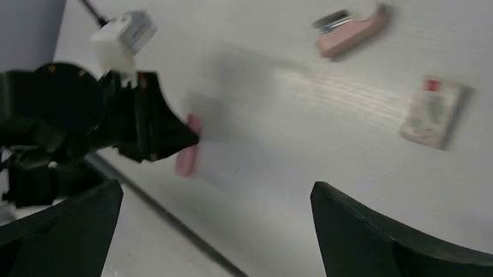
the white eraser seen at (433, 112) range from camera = 26.8 cm
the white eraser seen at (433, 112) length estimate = 5.5 cm
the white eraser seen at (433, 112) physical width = 3.5 cm
